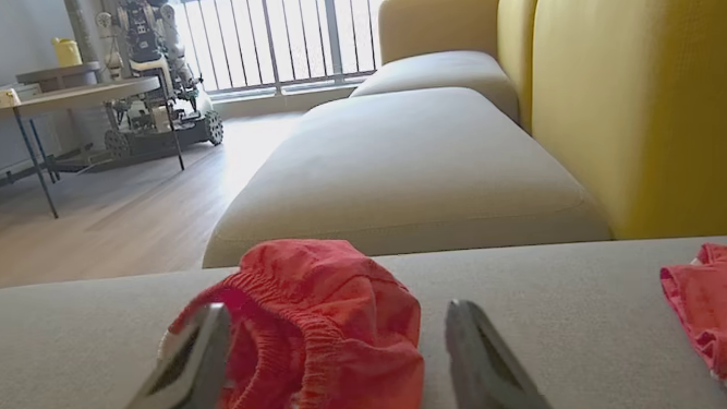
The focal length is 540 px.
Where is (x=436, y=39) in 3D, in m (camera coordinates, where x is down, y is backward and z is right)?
(-0.844, -2.880, 0.376)

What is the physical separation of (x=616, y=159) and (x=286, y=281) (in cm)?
58.1

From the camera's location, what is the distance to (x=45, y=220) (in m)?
2.181

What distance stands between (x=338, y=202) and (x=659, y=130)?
0.409 m

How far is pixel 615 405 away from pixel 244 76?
4.266 m

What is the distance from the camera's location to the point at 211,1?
415.0 cm

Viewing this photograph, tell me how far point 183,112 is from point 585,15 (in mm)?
2605

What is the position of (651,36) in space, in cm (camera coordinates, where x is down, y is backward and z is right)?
(-18.8, -63.8, 32.4)

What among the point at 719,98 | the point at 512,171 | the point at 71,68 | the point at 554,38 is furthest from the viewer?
the point at 71,68

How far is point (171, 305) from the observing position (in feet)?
1.525

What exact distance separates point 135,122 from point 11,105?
3.386ft

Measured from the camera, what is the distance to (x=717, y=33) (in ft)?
1.916

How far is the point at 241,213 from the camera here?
2.681ft

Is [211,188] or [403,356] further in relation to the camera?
[211,188]

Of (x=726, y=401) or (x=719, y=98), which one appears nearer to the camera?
(x=726, y=401)

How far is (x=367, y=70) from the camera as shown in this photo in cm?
414.3

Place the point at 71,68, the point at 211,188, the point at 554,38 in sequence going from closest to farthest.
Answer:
the point at 554,38
the point at 211,188
the point at 71,68

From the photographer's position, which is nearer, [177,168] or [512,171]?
[512,171]

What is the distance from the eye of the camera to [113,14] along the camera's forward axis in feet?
9.535

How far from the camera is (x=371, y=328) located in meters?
0.289

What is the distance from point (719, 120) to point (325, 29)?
12.292 feet

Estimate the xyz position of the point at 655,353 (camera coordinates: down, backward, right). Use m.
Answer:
(0.089, -0.329, 0.173)

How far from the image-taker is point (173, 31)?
3038mm
